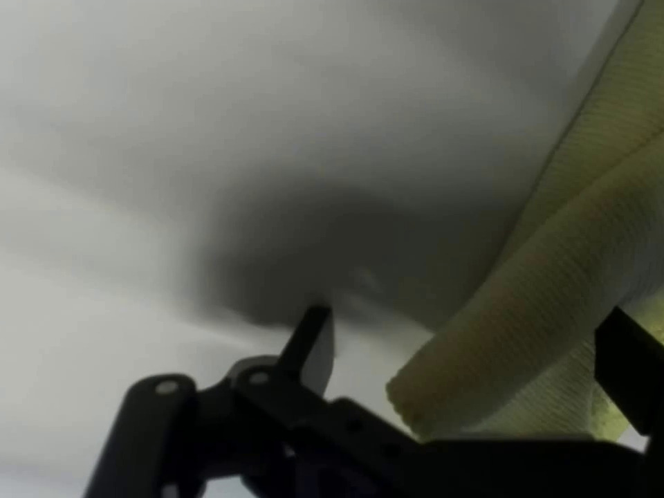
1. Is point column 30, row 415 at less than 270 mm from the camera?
yes
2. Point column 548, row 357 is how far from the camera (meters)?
Approximately 0.132 m.
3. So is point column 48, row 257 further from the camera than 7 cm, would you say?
yes
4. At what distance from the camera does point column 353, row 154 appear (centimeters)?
It's 13.6 cm away.
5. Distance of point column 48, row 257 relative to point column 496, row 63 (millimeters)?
It's about 129 mm.
